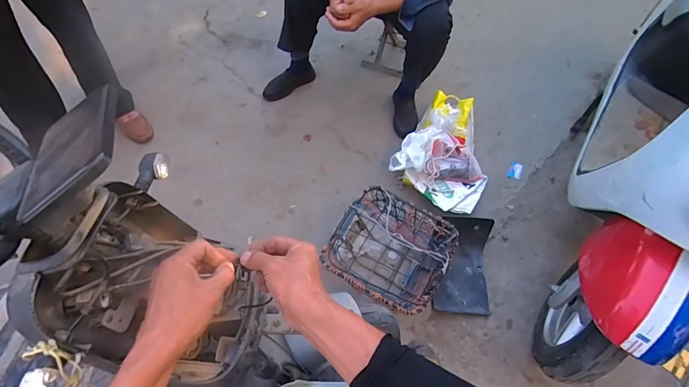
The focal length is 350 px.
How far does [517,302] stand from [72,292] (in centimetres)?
108.3

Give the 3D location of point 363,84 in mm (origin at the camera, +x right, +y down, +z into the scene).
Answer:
(76, -443, 1435)

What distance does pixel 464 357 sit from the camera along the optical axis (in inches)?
39.57

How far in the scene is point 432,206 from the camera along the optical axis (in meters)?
1.136

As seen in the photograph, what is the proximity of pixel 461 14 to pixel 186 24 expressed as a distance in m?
1.234

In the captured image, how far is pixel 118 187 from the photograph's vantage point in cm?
45.2

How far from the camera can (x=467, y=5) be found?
1.526 metres

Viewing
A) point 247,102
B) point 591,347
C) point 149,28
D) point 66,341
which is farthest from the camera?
point 149,28

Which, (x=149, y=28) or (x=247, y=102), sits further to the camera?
(x=149, y=28)

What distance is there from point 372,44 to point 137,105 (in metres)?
0.970

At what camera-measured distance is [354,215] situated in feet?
3.466

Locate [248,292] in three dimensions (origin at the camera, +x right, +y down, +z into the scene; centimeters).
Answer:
(-14.7, 15.1, 54.2)

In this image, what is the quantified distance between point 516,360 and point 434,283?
0.333 m

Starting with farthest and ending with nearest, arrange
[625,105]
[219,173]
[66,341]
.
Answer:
[219,173] → [625,105] → [66,341]

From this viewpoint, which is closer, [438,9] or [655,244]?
[655,244]

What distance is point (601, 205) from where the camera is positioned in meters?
0.787

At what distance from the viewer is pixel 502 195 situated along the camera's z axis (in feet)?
4.018

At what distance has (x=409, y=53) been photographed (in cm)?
111.9

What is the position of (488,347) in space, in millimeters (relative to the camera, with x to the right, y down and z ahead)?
(415, 442, 1020)

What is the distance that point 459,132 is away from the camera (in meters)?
1.251

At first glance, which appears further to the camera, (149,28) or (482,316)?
(149,28)

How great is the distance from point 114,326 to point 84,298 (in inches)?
2.05

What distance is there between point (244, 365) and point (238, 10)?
5.401 ft
